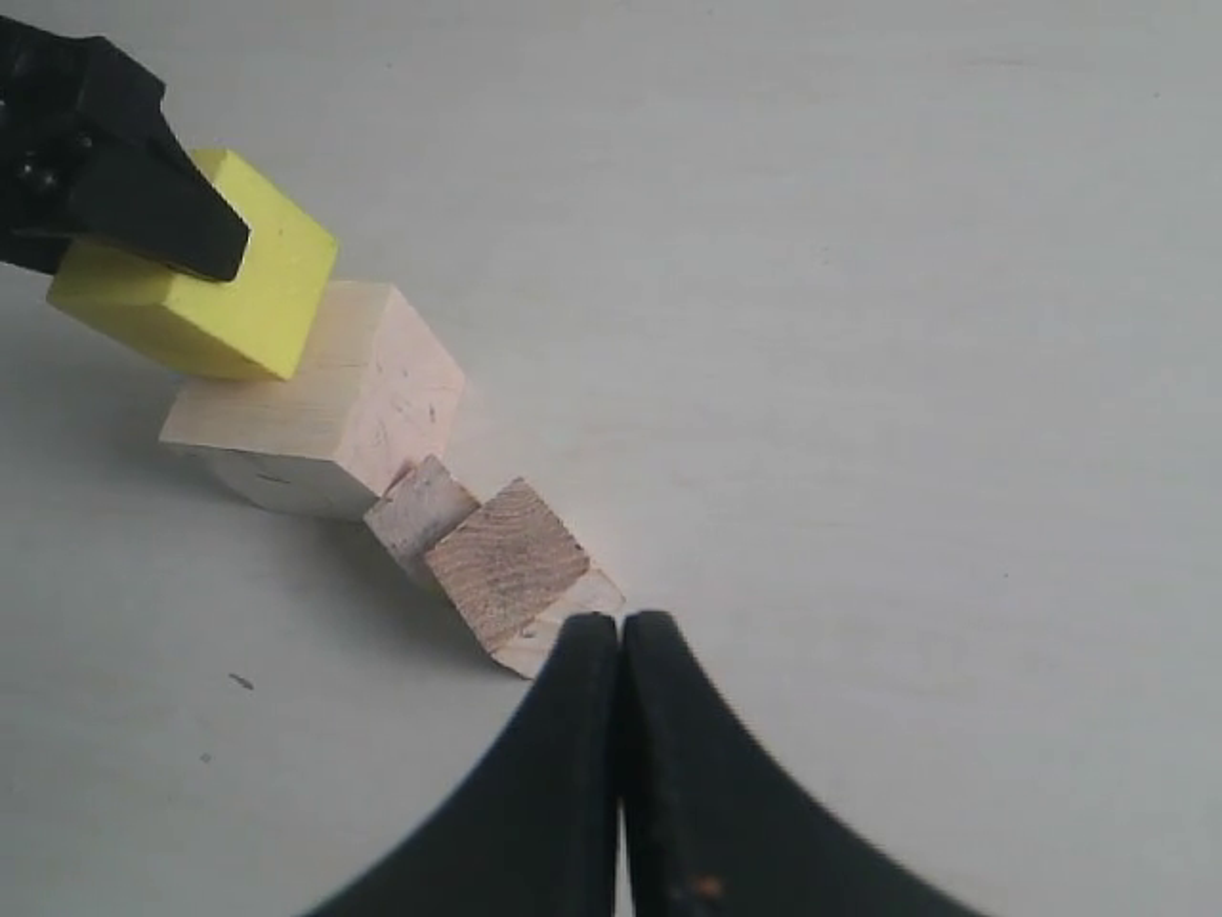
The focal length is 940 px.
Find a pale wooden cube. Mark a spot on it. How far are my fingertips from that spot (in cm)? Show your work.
Where the fingertips would meet: at (620, 685), depth: about 12.0 cm
Pale wooden cube: at (316, 444), depth: about 35.3 cm
Ahead = object depth - fingertip depth = 35.3 - 12.0 = 23.3 cm
Right of the fingertips: about -11.1 cm
Down from the fingertips: about -2.5 cm
Straight-line distance = sqrt(ahead^2 + right^2 + down^2) = sqrt(23.3^2 + (-11.1)^2 + (-2.5)^2) = 25.9 cm
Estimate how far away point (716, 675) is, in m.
0.36
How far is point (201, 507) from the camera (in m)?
0.45
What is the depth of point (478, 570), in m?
0.34
